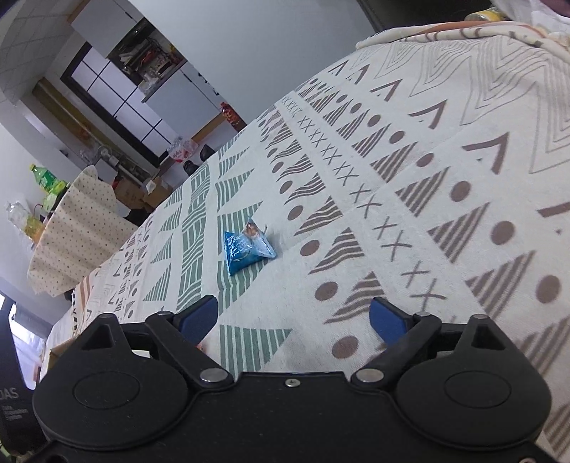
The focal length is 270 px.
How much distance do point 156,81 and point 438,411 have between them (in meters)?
2.82

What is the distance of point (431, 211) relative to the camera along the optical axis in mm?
165

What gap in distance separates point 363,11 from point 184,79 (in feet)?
5.73

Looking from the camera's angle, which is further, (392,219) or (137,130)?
(137,130)

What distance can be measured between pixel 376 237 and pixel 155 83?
8.862 ft

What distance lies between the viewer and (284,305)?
0.20m

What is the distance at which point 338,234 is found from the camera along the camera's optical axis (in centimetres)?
20.8

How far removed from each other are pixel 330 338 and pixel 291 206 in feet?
0.47

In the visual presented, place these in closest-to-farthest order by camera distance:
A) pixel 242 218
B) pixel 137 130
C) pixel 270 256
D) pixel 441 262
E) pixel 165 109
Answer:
pixel 441 262, pixel 270 256, pixel 242 218, pixel 165 109, pixel 137 130

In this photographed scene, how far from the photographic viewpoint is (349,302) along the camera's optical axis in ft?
0.55

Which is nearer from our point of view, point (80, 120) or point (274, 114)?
point (274, 114)

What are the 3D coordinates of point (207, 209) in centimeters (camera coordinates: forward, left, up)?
(38.4, 12.8, 3.7)

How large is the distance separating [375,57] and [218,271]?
365 mm

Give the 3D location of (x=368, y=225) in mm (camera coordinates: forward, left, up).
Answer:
(194, -57, 7)

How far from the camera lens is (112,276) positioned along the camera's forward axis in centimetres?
55.9

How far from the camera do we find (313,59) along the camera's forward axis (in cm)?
119.2

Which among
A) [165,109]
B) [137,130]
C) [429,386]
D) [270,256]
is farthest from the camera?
[137,130]

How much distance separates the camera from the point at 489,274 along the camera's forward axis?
4.57 inches

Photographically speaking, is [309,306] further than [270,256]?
No

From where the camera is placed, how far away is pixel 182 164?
2334 mm

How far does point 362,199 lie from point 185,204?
0.36 m

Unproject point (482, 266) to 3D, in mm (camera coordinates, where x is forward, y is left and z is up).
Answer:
(122, -107, -19)

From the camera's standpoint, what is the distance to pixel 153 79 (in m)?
2.06
